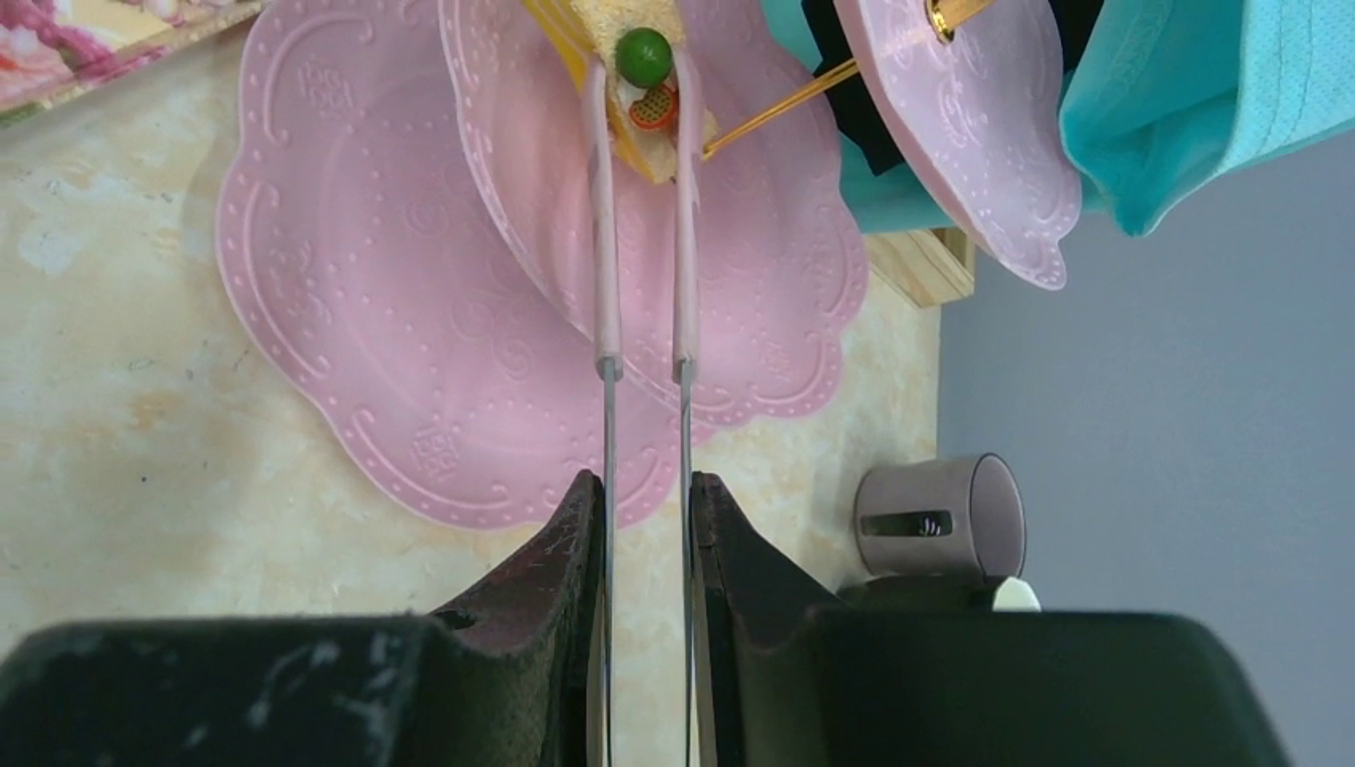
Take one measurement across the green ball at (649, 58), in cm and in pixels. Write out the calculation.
True span ≈ 1.5 cm
Endpoints: (614, 58), (671, 58)
Span in the image = 671 − 614 = 57 px
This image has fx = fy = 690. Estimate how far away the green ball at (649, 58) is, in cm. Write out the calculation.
Distance from the camera = focal length × true span / span in the image = 690 × 1.5 / 57 = 18.2 cm
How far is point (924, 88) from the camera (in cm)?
17.3
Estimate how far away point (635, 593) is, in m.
0.344
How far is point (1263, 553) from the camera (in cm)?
46.9
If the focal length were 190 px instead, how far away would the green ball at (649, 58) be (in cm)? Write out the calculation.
Distance from the camera = focal length × true span / span in the image = 190 × 1.5 / 57 = 5.0 cm
